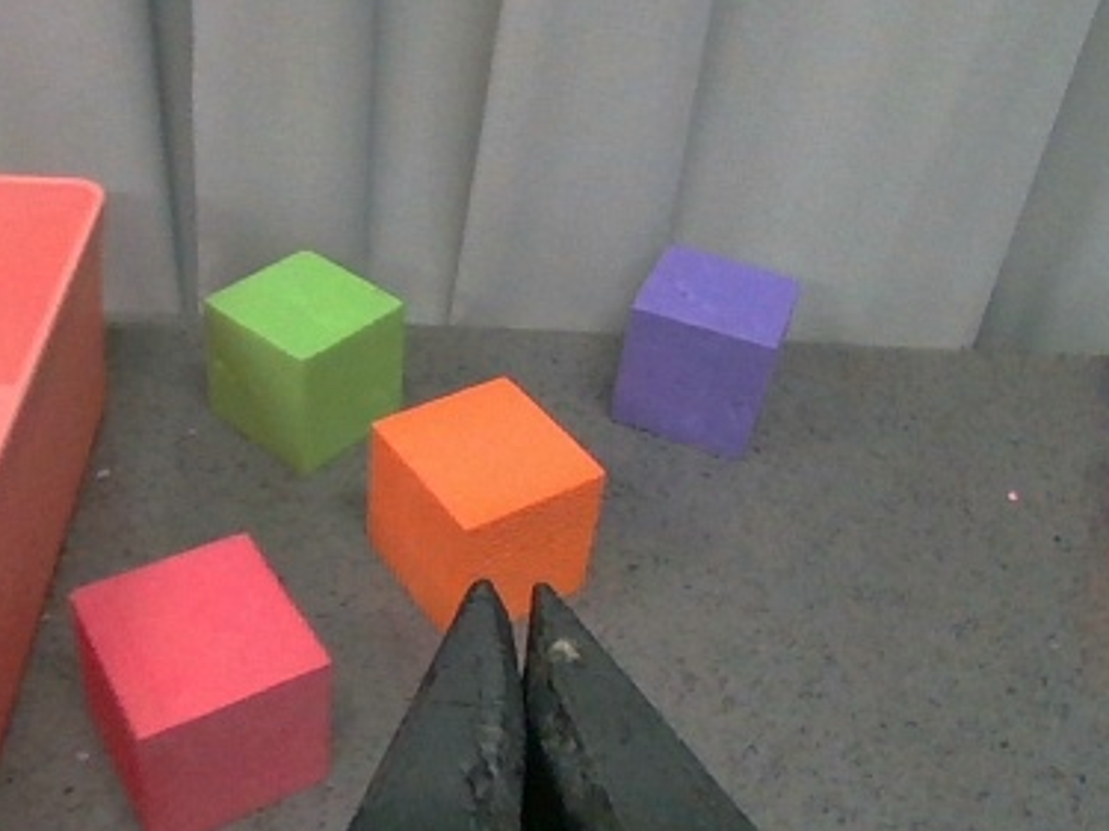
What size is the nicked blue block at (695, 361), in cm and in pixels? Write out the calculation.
Physical size ≈ 8.0 cm
Edges: (671, 435), (729, 261)
Apparent size = √((729 - 671)² + (435 - 261)²) = 183 px
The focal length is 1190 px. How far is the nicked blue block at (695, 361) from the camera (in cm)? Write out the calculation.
Depth = focal length × physical size / apparent size = 1190 × 8.0 / 183 = 52.0 cm
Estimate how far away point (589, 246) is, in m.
0.560
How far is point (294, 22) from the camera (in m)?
0.491
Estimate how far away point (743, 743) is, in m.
0.398
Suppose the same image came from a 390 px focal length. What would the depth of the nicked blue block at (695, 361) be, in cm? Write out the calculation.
Depth = focal length × physical size / apparent size = 390 × 8.0 / 183 = 17.0 cm
